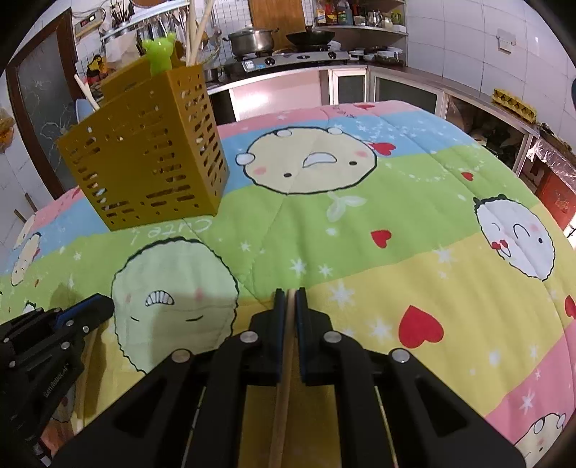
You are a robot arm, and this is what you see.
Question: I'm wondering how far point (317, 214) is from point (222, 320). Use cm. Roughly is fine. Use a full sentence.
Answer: The vector from point (222, 320) to point (317, 214) has a length of 10 centimeters.

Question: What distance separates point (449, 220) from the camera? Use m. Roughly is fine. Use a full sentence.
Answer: The range from the camera to point (449, 220) is 0.14 meters.

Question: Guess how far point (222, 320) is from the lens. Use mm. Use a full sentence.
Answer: Relative to the camera, point (222, 320) sits at a depth of 124 millimeters.

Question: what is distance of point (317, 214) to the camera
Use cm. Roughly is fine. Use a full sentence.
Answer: From the viewpoint of this photo, point (317, 214) is 16 centimeters away.

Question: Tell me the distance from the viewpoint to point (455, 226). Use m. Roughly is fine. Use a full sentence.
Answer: Point (455, 226) appears at a camera distance of 0.13 meters.

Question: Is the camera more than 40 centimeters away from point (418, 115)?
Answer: no

